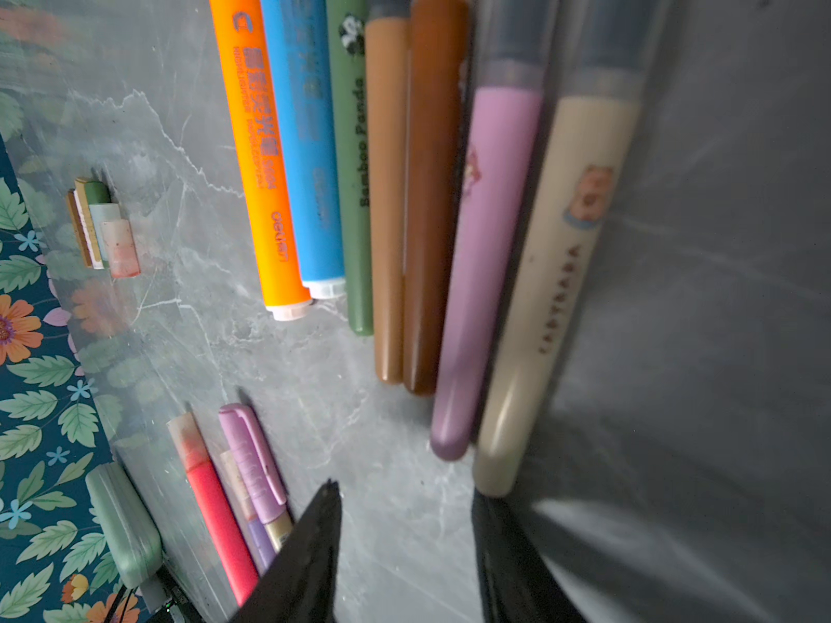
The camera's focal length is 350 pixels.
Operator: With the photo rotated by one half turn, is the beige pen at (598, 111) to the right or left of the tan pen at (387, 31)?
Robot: left
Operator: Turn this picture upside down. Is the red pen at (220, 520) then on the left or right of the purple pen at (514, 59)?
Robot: right
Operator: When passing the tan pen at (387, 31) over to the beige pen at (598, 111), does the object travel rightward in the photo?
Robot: yes
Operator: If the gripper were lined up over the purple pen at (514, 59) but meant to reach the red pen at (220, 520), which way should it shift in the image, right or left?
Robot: left
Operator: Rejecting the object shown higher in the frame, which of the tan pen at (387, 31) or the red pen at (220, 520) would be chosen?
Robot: the red pen
